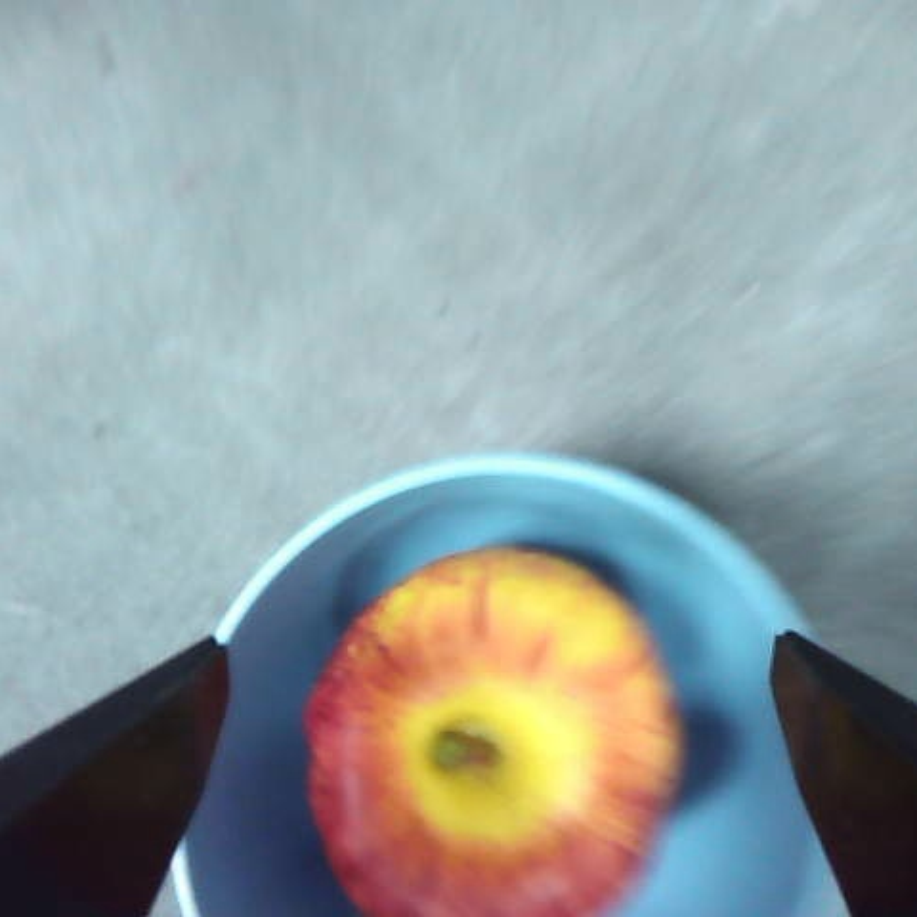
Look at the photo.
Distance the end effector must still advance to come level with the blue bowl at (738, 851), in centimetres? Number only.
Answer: 3.1
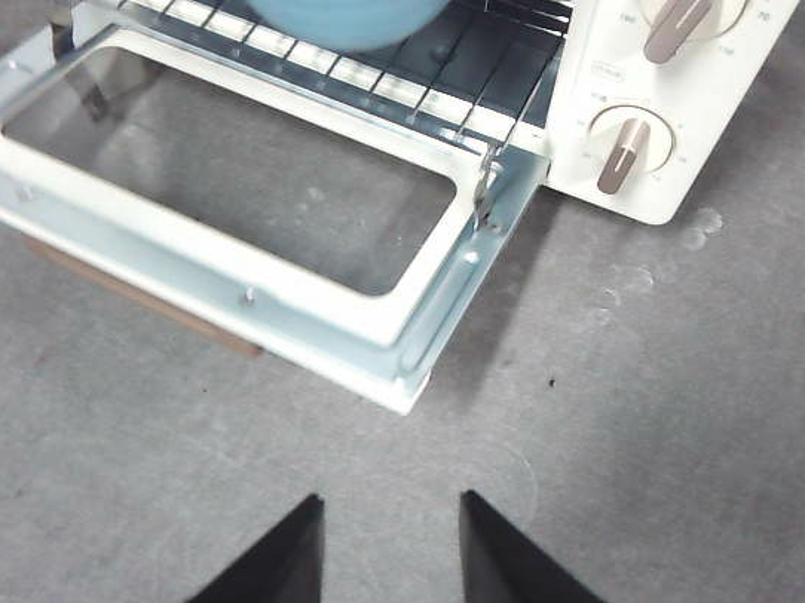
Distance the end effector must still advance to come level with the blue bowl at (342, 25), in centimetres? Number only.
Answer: 21.3
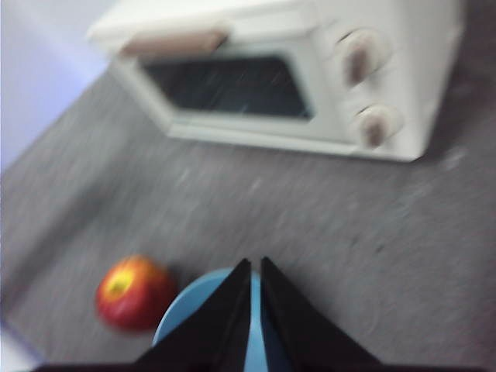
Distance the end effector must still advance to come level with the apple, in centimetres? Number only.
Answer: 17.1
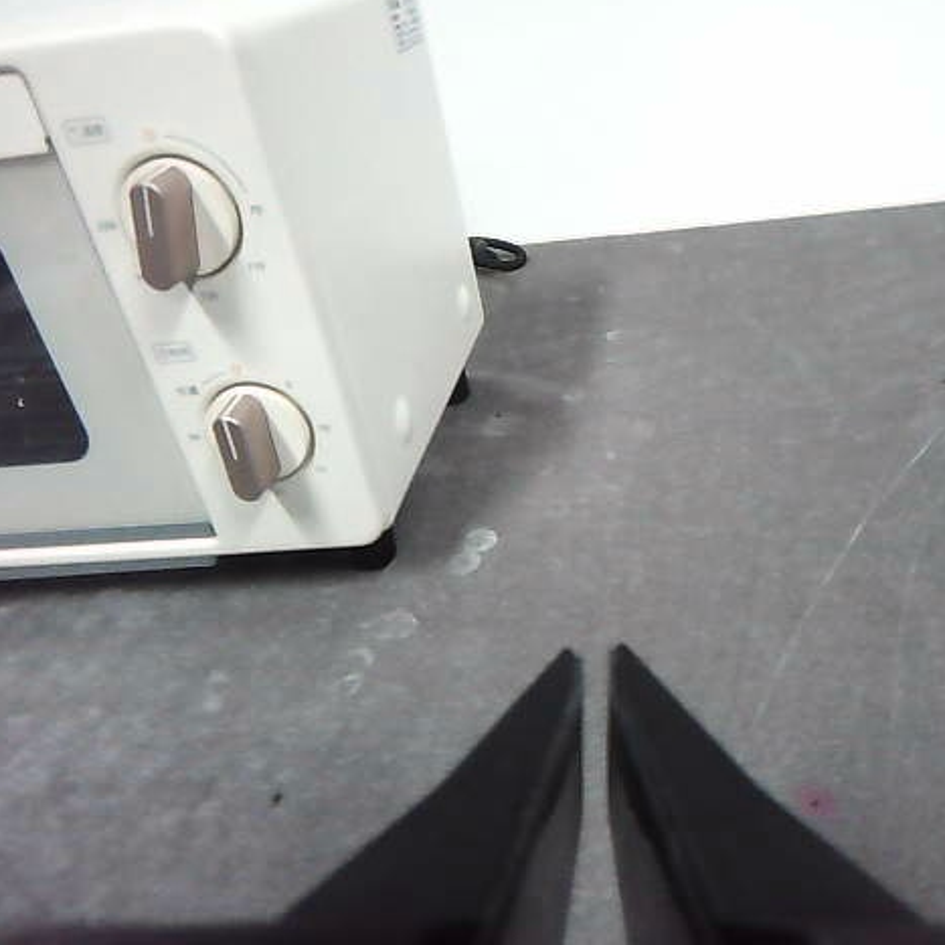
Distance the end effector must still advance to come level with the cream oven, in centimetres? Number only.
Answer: 18.3
